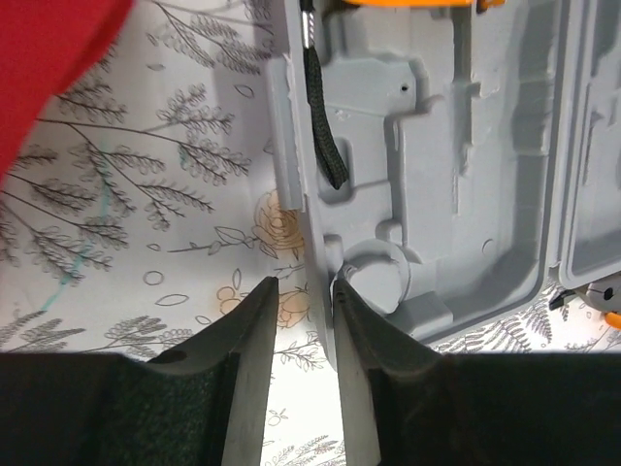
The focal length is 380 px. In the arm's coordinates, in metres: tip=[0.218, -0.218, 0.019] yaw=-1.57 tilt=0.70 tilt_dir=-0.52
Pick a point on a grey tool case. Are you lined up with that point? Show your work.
Grey tool case: at (475, 126)
Spot straight below the gripper: (302, 285)
Error right in the picture ≈ 0.072 m
Error up in the picture ≈ 0.061 m
Picture right, in the arm's axes = (cos(yaw), sin(yaw)) = (cos(-1.57), sin(-1.57)) = (0.001, -1.000)
Picture up, in the arm's axes = (-sin(yaw), cos(yaw)) = (1.000, 0.001)
Move = error right * picture right + error up * picture up = 0.072 * (0.001, -1.000) + 0.061 * (1.000, 0.001) = (0.061, -0.072) m
Goal = tip + move = (0.218, -0.218) + (0.061, -0.072) = (0.279, -0.290) m
Length of the move = sqrt(0.061^2 + (-0.072)^2) = 0.094 m
Lined up (within 0.02 m)? 0.094 >= 0.02, so no
